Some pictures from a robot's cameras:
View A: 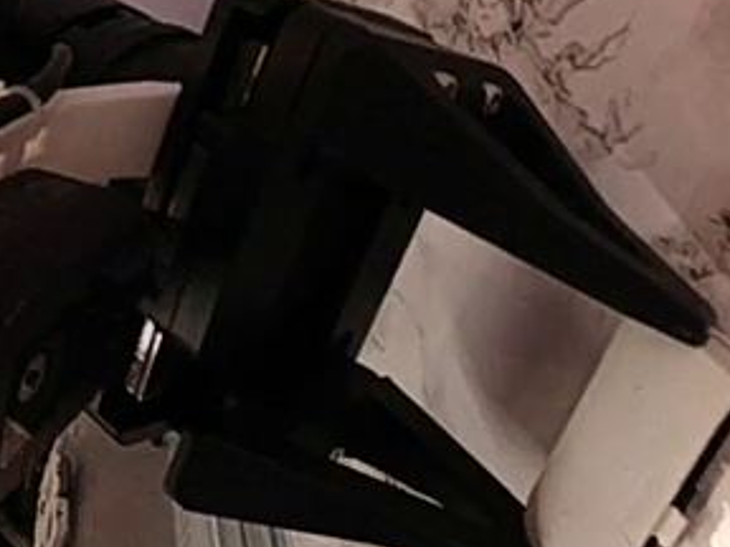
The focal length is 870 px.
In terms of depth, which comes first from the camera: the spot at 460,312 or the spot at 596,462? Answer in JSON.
{"answer": "spot at 596,462"}

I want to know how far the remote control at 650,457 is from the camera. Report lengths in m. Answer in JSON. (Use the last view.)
{"answer_m": 0.143}

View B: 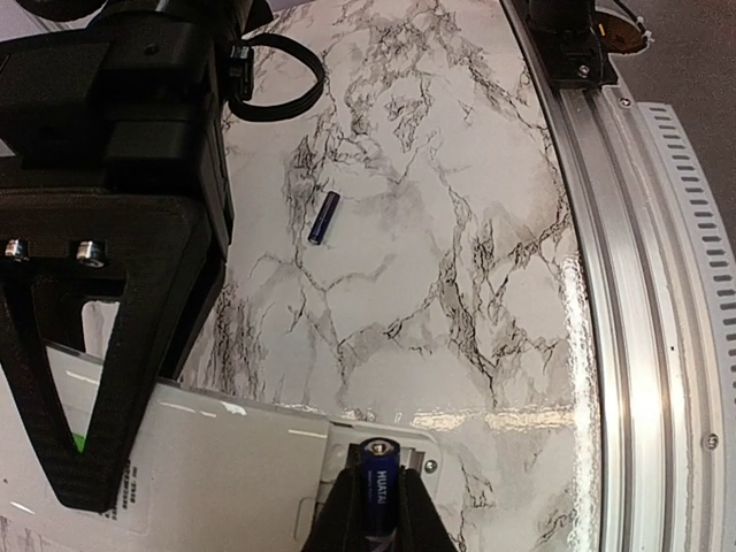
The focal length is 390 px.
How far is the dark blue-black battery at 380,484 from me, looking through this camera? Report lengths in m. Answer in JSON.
{"answer_m": 0.083}

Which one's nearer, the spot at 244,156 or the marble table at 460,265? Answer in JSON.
{"answer": "marble table at 460,265"}

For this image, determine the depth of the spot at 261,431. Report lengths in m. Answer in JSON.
{"answer_m": 0.087}

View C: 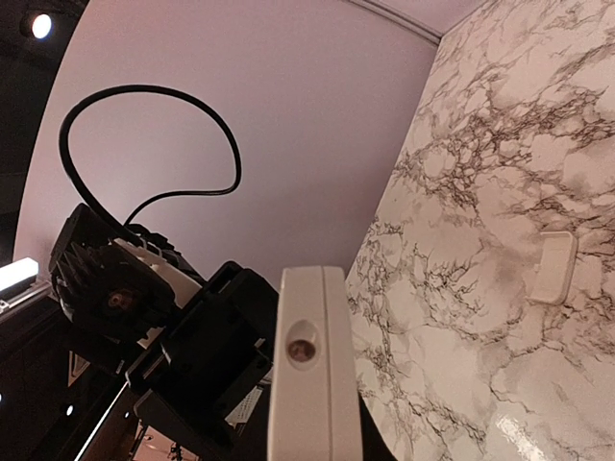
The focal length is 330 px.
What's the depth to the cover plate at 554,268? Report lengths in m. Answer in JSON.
{"answer_m": 0.200}

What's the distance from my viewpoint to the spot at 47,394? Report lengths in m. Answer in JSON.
{"answer_m": 2.940}

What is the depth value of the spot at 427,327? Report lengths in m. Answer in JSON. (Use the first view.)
{"answer_m": 0.272}

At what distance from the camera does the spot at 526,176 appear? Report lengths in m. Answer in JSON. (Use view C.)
{"answer_m": 0.271}

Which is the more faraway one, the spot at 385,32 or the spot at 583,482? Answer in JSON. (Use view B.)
{"answer": "spot at 385,32"}

